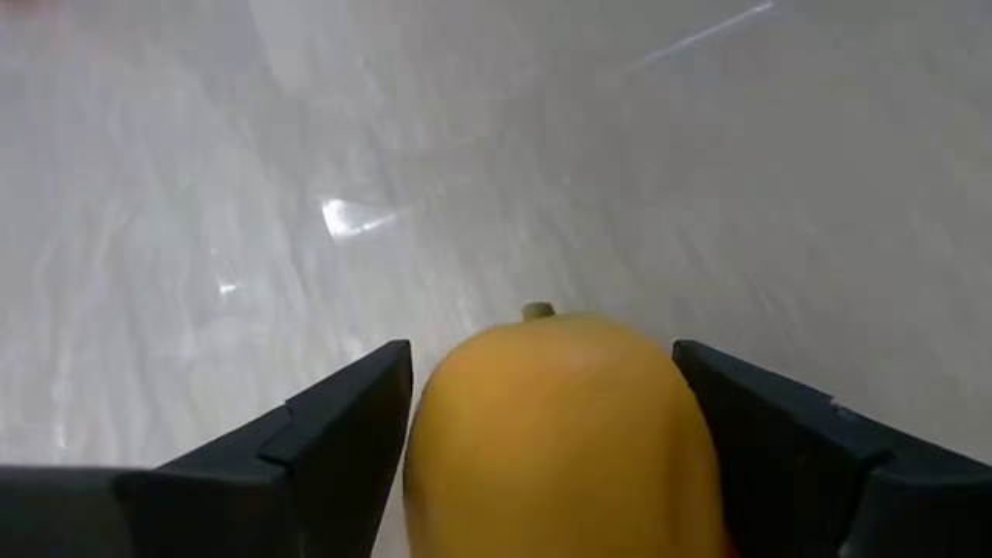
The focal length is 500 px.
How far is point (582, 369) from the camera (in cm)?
8.0
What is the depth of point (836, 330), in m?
0.128
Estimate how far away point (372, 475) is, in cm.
8.3
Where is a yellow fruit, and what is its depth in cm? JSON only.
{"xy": [563, 458], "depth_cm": 7.2}
